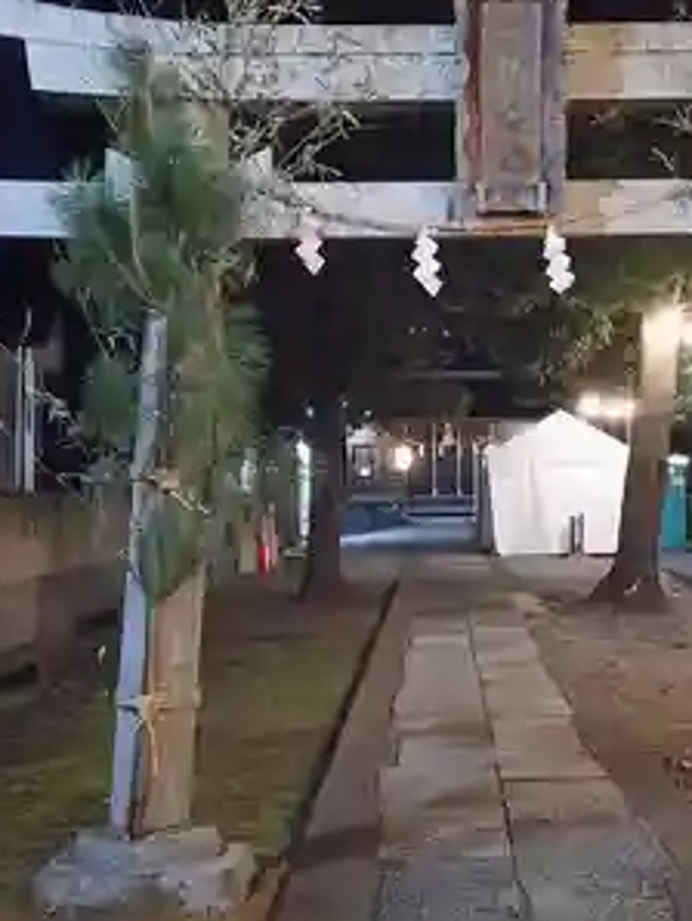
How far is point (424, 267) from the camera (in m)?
7.623
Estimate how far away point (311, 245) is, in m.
7.215
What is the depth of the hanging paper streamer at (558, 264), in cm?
762.9
